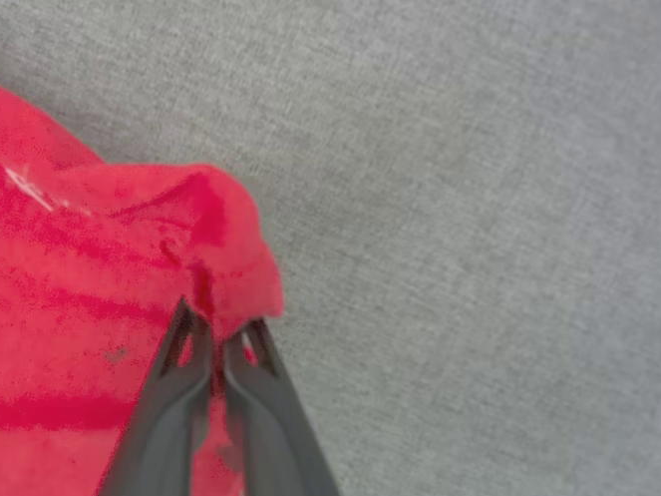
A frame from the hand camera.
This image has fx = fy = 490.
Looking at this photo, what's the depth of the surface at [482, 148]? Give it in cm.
The camera is 16 cm from the surface at [482, 148].
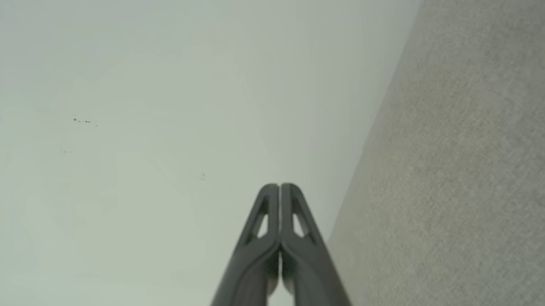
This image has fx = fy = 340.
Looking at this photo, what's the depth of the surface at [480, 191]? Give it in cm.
The camera is 19 cm from the surface at [480, 191].
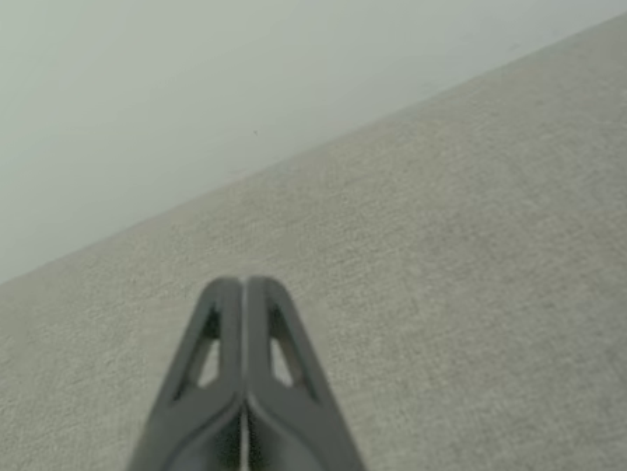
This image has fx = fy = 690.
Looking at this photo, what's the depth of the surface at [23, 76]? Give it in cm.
The camera is 64 cm from the surface at [23, 76].
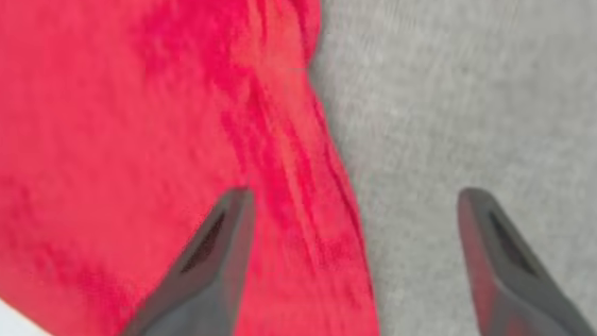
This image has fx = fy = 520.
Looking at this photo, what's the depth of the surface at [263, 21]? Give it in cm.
The camera is 16 cm from the surface at [263, 21].
